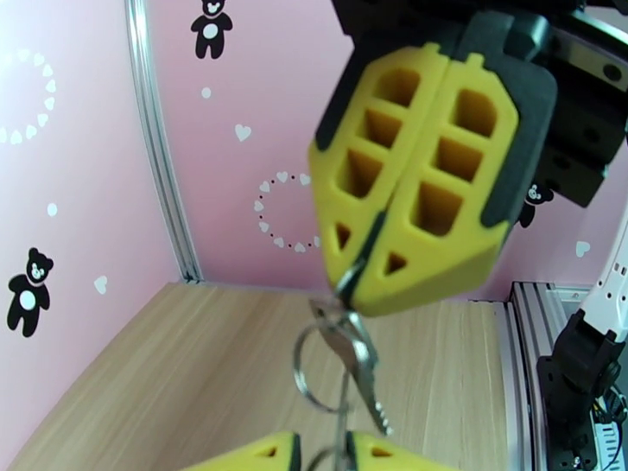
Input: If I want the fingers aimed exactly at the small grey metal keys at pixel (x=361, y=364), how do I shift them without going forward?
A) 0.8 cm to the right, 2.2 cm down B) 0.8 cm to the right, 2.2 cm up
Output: B
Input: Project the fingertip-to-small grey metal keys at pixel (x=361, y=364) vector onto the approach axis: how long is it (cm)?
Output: 0.9 cm
